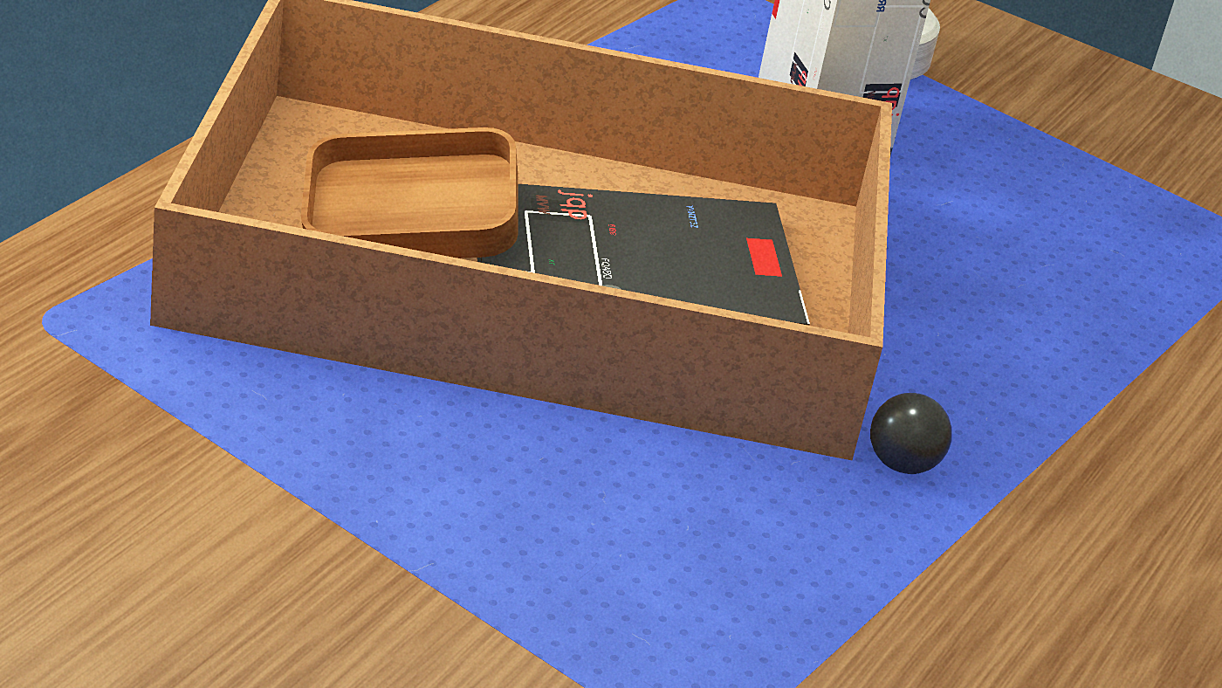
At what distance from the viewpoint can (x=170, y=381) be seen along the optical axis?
1.173 m

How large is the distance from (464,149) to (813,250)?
21.7 centimetres

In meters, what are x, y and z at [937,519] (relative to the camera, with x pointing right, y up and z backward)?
(0.169, -0.091, -1.173)

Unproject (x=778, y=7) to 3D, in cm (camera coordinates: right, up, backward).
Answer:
(10.7, 21.6, -145.8)

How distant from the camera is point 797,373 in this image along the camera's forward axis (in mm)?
1176

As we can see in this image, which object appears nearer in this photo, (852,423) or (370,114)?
(852,423)

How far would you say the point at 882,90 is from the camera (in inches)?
55.95

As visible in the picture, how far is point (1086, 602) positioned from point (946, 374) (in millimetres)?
188

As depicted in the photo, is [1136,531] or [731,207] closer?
[1136,531]

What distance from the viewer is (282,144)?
1.368 metres

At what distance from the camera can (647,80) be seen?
4.515ft

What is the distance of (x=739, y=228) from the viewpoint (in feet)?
4.402

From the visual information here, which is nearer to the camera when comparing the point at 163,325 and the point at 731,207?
the point at 163,325

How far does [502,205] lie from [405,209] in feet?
0.182

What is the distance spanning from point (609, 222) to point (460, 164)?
9.4 centimetres

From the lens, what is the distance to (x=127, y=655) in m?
1.011

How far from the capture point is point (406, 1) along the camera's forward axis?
9.772ft
